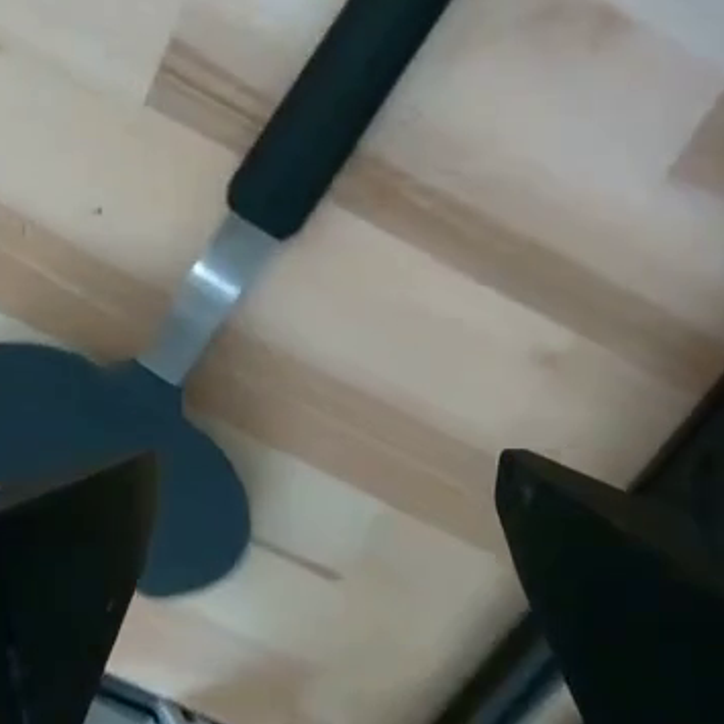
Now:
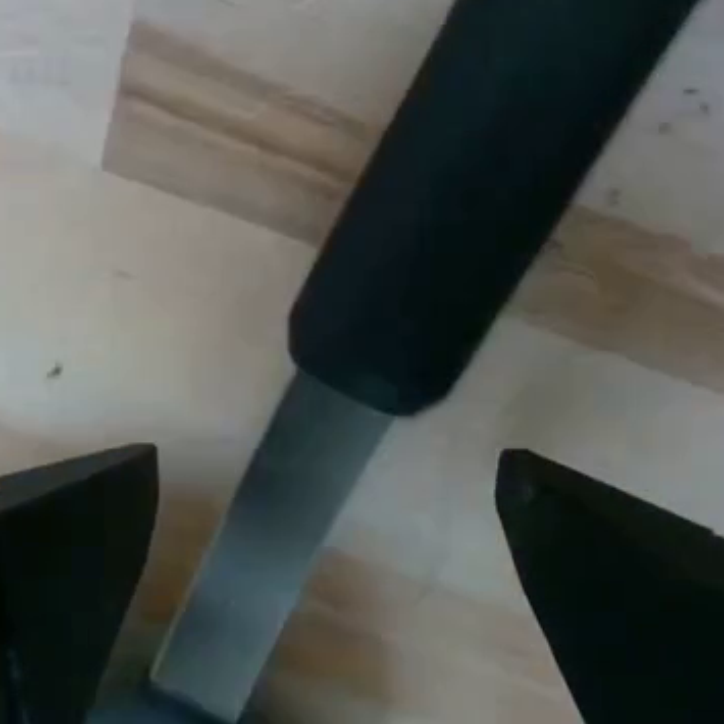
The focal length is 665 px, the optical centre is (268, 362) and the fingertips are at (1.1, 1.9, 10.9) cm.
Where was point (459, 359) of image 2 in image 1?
[305, 213]
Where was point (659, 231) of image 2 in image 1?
[398, 169]
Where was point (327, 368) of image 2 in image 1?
[241, 207]
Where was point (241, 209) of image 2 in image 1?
[211, 134]
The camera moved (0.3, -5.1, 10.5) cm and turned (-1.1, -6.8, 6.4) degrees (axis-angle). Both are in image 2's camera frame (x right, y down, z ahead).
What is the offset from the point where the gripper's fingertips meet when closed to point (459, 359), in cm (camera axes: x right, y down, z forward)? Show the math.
Same point in image 1: (305, 213)
Lens distortion: small
Corrected for the turn = (305, 213) rotated by (1.1, 6.8, -6.4) degrees = (367, 190)
Disparity in y = 190 - 359 = -169 px
Pixels from centre = 190 - 362 = -172 px
Depth = (focal length × move down - pixels from centre × move ahead) / disparity = (665 × (-5.1) - (-172) × 10.5) / (-169) = (-3391.5 - (-1806)) / (-169) = -1585.5 / (-169) = 9.4 cm
Right of the camera = (x - centre x) × depth / focal length = (459 - 268) × 9.4 / 665 = 2.7 cm
Down from the camera = (y - centre y) × depth / focal length = (359 - 362) × 9.4 / 665 = 0.0 cm
From the fingertips = (right, down, depth) - fingertips = (2.7, 0.0, 9.4) - (1.1, 1.9, 10.9) = (1.6, -1.9, -1.5) cm
Between the fingers? no
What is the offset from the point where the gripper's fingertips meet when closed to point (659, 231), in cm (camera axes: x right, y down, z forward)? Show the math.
Same point in image 1: (398, 169)
Lens distortion: small
Corrected for the turn = (398, 169) rotated by (1.1, 6.8, -6.4) degrees = (459, 131)
Disparity in x = 459 - 659 = -200 px
Pixels from centre = 459 - 268 = 191 px
Depth = (focal length × move right - pixels from centre × move ahead) / disparity = (665 × 0.3 - 191 × 10.5) / (-200) = (199.5 - 2005.5) / (-200) = -1806 / (-200) = 9.0 cm
Right of the camera = (x - centre x) × depth / focal length = (659 - 268) × 9.0 / 665 = 5.3 cm
Down from the camera = (y - centre y) × depth / focal length = (231 - 362) × 9.0 / 665 = -1.8 cm
From the fingertips = (right, down, depth) - fingertips = (5.3, -1.8, 9.0) - (1.1, 1.9, 10.9) = (4.2, -3.7, -1.9) cm
Between the fingers? no
